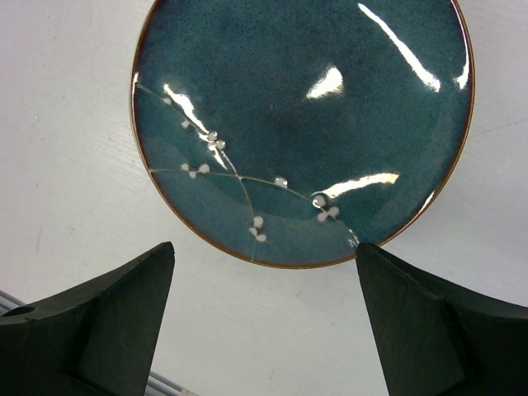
How far must the fingertips go to be at the dark teal plate located at x=301, y=125? Report lengths in inches.
4.4 inches
